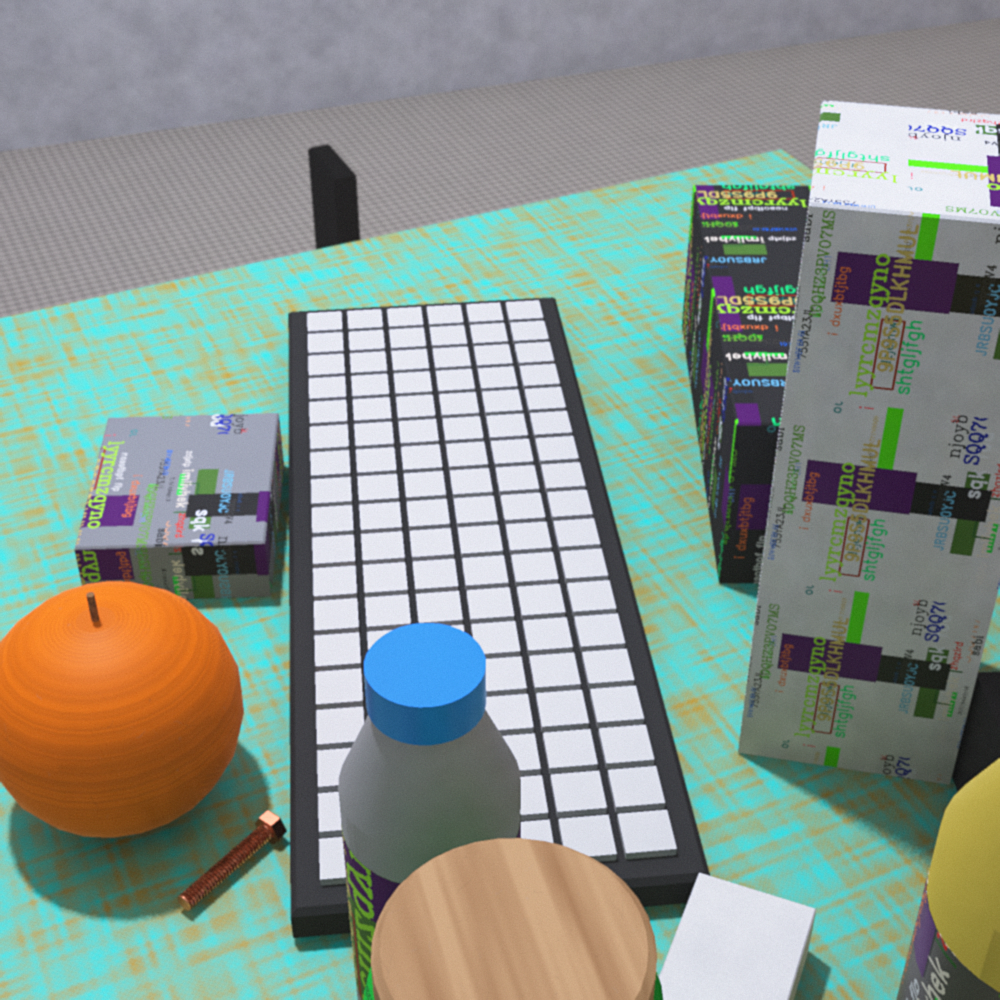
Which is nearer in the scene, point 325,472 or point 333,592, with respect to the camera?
point 333,592

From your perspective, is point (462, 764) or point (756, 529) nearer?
point (462, 764)

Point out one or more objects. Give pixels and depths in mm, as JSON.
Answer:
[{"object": "keyboard", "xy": [487, 546], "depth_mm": 612}, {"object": "box", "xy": [885, 452], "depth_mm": 462}]

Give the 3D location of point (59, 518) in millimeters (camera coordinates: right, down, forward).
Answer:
(-182, 8, 654)

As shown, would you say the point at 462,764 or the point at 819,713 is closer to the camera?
the point at 462,764

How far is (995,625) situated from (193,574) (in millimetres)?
307

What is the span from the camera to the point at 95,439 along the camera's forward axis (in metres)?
0.699

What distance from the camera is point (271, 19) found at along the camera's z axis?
2763 millimetres

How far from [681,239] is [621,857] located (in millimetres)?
435

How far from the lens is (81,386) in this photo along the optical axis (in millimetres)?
733

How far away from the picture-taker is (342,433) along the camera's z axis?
0.673 meters

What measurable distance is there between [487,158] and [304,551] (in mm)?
2195

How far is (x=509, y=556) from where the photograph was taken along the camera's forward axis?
612mm

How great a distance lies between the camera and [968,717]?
0.521m

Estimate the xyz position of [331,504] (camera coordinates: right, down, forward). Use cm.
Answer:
(-6.8, 0.2, 63.6)

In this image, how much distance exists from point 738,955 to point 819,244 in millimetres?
204

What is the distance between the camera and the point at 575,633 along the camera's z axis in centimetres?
57.7

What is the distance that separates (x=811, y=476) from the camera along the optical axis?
0.473 metres
